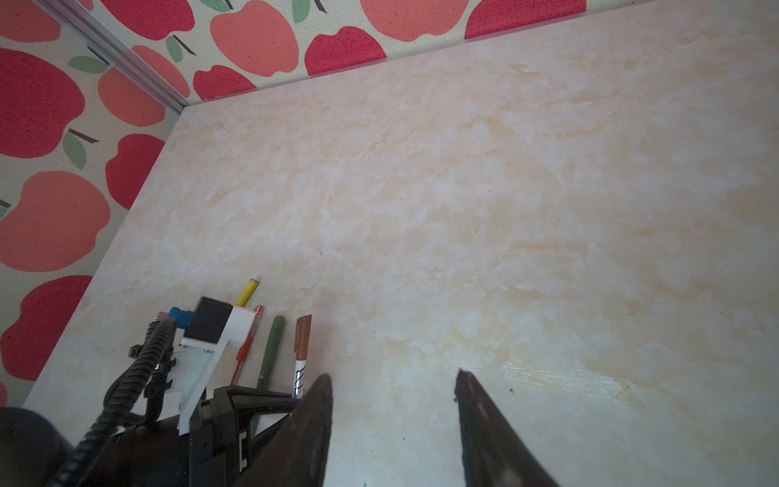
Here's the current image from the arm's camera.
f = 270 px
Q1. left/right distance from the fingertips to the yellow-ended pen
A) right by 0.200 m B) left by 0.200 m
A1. B

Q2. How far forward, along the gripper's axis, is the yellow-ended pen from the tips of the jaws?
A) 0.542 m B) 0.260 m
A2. B

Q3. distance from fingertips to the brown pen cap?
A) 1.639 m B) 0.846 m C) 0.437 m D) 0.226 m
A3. D

